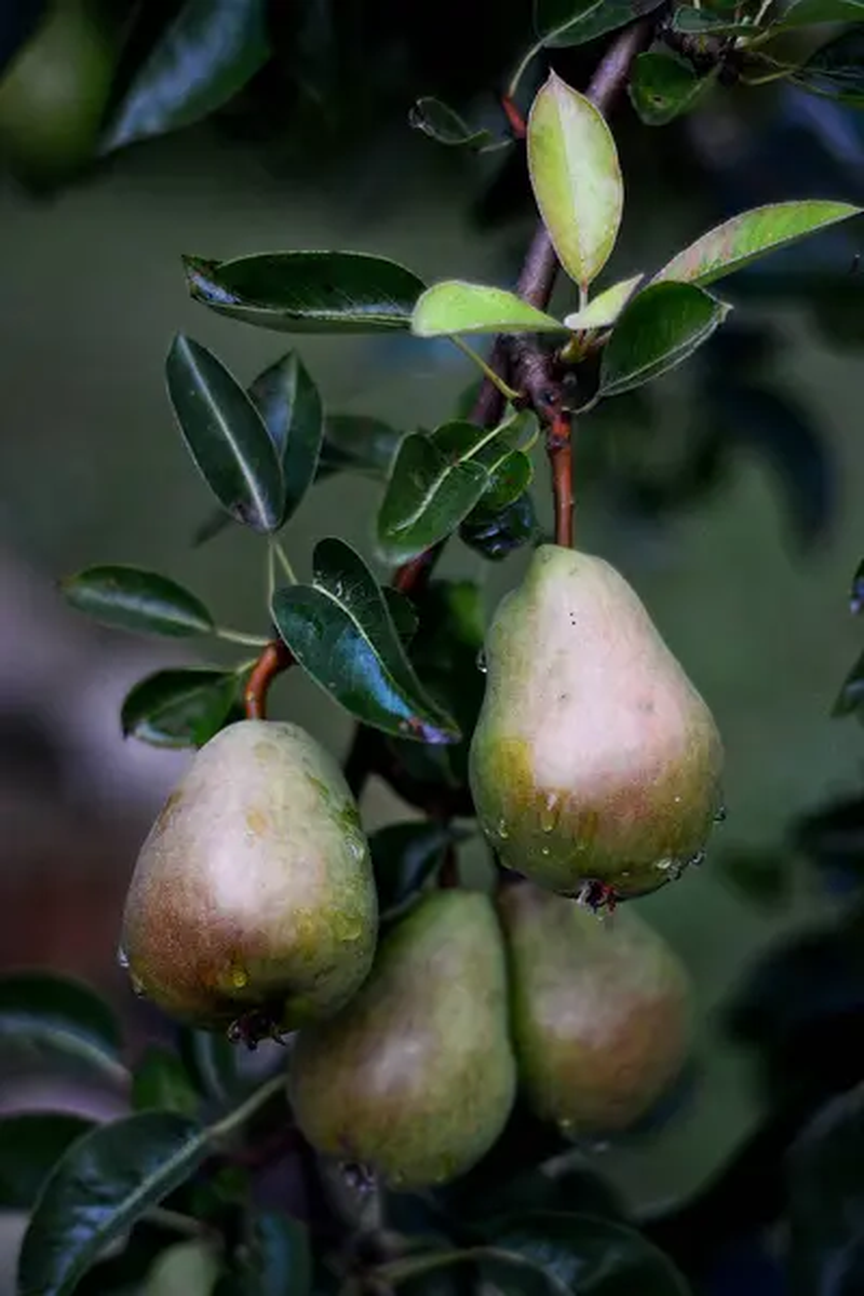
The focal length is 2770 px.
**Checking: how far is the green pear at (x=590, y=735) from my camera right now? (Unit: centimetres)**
67.8 cm

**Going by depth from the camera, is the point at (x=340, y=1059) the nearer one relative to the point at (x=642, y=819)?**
no

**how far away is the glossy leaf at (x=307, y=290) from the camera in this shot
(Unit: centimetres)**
70.1 cm

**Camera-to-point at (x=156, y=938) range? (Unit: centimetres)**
69.2 cm

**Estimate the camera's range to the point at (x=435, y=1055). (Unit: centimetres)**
77.4 cm

